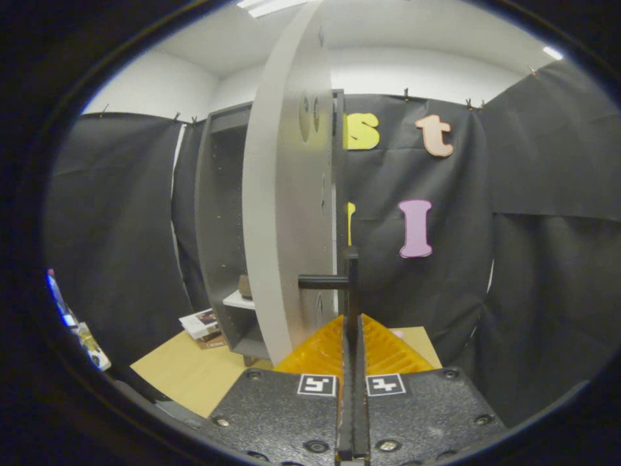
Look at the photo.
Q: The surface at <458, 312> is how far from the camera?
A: Its depth is about 37.2 in.
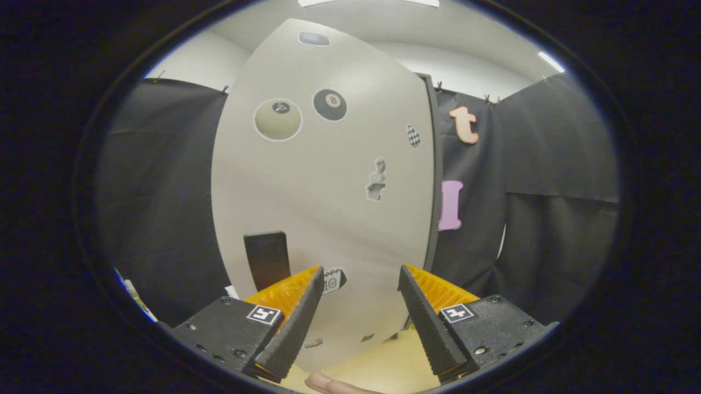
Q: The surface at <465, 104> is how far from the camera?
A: Its depth is about 30.1 in.
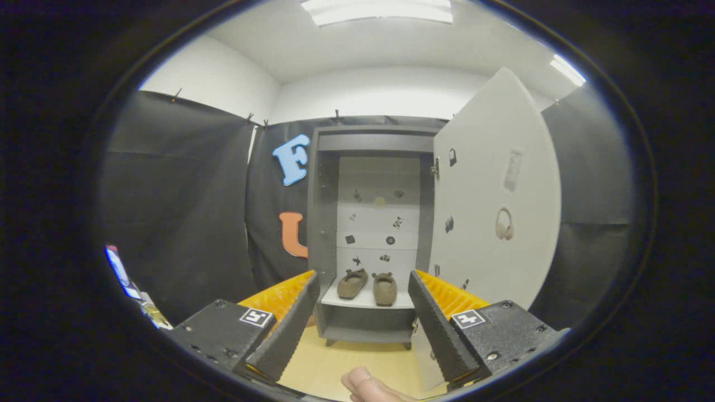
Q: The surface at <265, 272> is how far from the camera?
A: Its depth is about 41.5 in.
